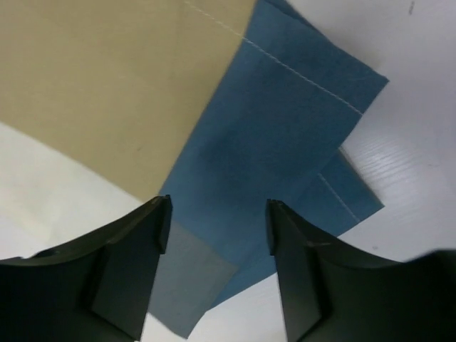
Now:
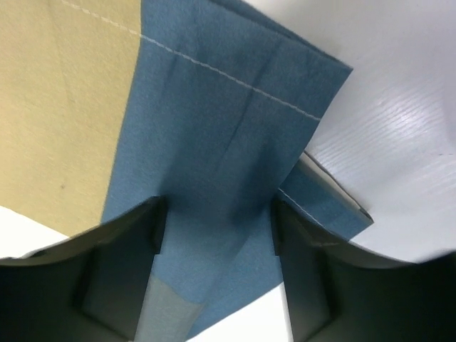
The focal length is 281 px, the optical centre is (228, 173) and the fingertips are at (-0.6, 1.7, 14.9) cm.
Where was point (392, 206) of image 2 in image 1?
[398, 196]
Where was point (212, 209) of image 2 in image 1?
[267, 180]
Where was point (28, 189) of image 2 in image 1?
[107, 148]
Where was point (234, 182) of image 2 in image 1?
[288, 159]
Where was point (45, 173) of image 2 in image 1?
[126, 135]
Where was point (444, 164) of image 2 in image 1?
[432, 172]
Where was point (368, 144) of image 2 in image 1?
[385, 148]
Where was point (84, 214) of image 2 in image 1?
[151, 176]
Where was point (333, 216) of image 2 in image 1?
[355, 198]
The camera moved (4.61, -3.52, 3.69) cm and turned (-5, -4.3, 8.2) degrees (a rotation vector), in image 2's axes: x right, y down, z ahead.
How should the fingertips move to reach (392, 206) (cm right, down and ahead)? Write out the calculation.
Match in image 1: (398, 196)
Lens distortion: small
With the camera's turn undone = (398, 196) rotated by (5, 4.3, -8.2) degrees = (428, 145)
Shift in y = 145 − 206 = -61 px
Pixels from centre = 145 − 173 = -28 px
Depth = (focal length × move down − pixels from centre × move ahead) / shift = (281 × (-3.52) − (-28) × 3.69) / (-61) = (-989.12 − (-103.32)) / (-61) = -885.8 / (-61) = 14.5 cm
Right of the camera = (x − centre x) × depth / focal length = (392 − 228) × 14.5 / 281 = 8.5 cm
Down from the camera = (y − centre y) × depth / focal length = (206 − 173) × 14.5 / 281 = 1.7 cm
Offset = (right, down, depth) − fingertips = (8.5, 1.7, 14.5) − (-0.6, 1.7, 14.9) = (9.1, 0.0, -0.4) cm
Would closing now pinch that exact spot? no
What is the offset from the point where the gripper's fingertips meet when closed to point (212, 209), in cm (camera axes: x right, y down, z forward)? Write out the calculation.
Match in image 1: (267, 180)
Lens distortion: small
With the camera's turn undone = (267, 180) rotated by (5, 4.3, -8.2) degrees = (288, 148)
Shift in x = 288 − 212 = 76 px
Pixels from centre = 288 − 228 = 60 px
Depth = (focal length × move right − pixels from centre × move ahead) / shift = (281 × 4.61 − 60 × 3.69) / 76 = (1295.41 − 221.4) / 76 = 1074.01 / 76 = 14.1 cm
Right of the camera = (x − centre x) × depth / focal length = (212 − 228) × 14.1 / 281 = -0.8 cm
Down from the camera = (y − centre y) × depth / focal length = (209 − 173) × 14.1 / 281 = 1.8 cm
Offset = (right, down, depth) − fingertips = (-0.8, 1.8, 14.1) − (-0.6, 1.7, 14.9) = (-0.2, 0.1, -0.8) cm
Would closing now pinch that exact spot? yes
